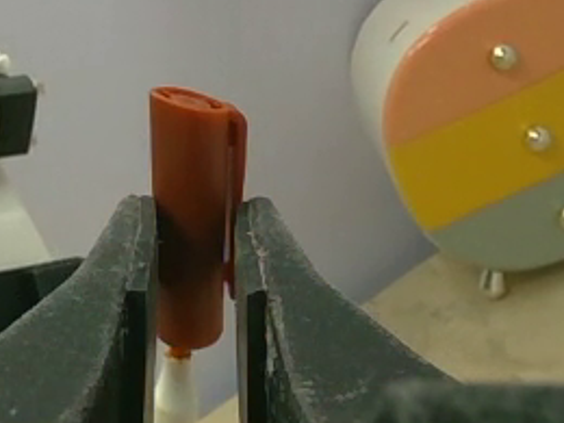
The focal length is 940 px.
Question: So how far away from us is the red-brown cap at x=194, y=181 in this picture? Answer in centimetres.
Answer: 14.1 cm

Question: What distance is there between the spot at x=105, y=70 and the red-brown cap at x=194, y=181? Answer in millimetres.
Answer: 669 mm

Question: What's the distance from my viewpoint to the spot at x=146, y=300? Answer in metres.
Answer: 0.102 m

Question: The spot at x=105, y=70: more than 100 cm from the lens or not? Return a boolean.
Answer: false

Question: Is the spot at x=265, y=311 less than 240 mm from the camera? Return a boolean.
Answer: true

